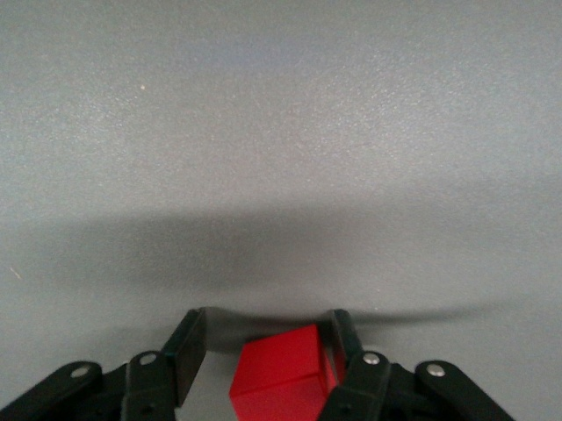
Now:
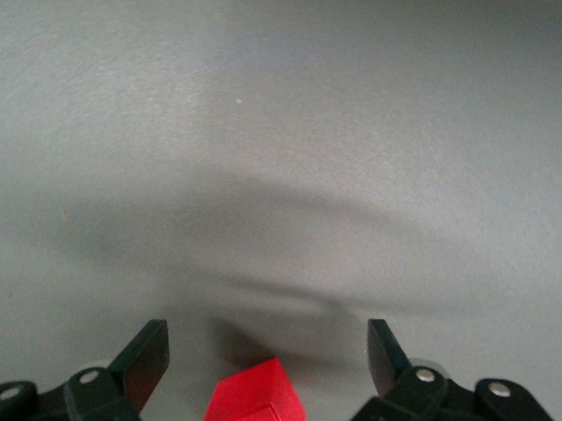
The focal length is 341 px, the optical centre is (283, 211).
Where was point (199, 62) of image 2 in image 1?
[87, 62]
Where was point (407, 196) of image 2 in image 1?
[361, 123]
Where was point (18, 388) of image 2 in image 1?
on the gripper
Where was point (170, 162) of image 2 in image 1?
[98, 180]
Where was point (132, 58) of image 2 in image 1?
[16, 84]
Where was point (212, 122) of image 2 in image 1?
[124, 121]
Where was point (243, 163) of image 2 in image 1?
[172, 152]
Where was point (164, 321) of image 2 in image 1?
on the gripper
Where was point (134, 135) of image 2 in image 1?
[51, 165]
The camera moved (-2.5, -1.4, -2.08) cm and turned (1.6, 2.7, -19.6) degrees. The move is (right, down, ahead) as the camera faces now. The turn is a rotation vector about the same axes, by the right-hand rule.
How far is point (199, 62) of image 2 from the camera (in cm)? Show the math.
Match in image 1: (87, 62)
Lens distortion: small
With the camera's turn undone = (87, 62) rotated by (-1.6, -2.7, 19.6) degrees = (130, 9)
Disparity in x = 130 − 199 = -69 px
Pixels from centre = 130 − 283 = -153 px
Depth = (focal length × move right − pixels from centre × move ahead) ÷ disparity = (341 × (-2.5) − (-153) × (-2.08)) ÷ (-69) = (-852.5 − 318.24) ÷ (-69) = -1170.74 ÷ (-69) = 17.0 cm
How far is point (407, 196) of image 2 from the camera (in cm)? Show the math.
Match in image 1: (361, 123)
Lens distortion: small
With the camera's turn undone = (361, 123) rotated by (-1.6, -2.7, 19.6) degrees = (367, 162)
Disparity in x = 367 − 407 = -40 px
Pixels from centre = 367 − 283 = 84 px
Depth = (focal length × move right − pixels from centre × move ahead) ÷ disparity = (341 × (-2.5) − 84 × (-2.08)) ÷ (-40) = (-852.5 − (-174.72)) ÷ (-40) = -677.78 ÷ (-40) = 16.9 cm
